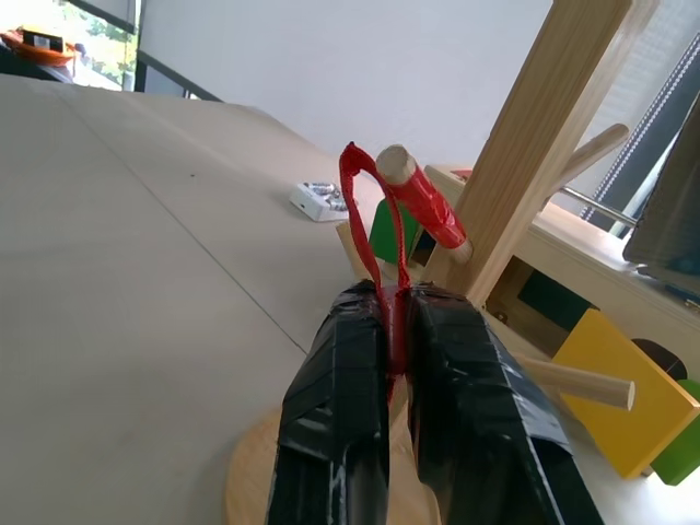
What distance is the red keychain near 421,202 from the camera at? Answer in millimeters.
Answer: 105
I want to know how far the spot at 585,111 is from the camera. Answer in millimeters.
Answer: 138
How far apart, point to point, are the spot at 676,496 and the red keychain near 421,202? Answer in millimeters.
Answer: 349
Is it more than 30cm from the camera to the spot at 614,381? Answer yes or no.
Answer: no
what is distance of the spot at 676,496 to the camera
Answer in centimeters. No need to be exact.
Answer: 31
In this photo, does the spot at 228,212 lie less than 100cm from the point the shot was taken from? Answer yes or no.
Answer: yes
